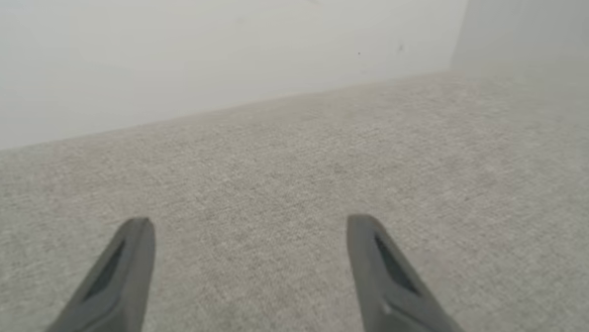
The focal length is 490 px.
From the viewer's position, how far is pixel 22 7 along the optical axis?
320 millimetres

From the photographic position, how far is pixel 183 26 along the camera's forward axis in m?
0.411

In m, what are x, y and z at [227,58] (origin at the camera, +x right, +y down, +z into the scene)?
(-0.065, -0.102, 0.457)

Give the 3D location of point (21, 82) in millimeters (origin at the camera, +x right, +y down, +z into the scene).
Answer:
(-203, -61, 342)

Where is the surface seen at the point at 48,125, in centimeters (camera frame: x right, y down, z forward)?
(-19.5, -3.2, 36.8)

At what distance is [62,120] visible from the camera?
14.74 inches

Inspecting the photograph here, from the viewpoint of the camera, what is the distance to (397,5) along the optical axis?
0.583 m

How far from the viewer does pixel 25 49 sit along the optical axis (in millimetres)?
334

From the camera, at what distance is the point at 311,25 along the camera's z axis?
0.507 metres

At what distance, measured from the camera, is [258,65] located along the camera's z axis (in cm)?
48.6

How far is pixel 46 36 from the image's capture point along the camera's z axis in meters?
0.340

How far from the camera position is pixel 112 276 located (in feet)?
0.283

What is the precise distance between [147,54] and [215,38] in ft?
0.223
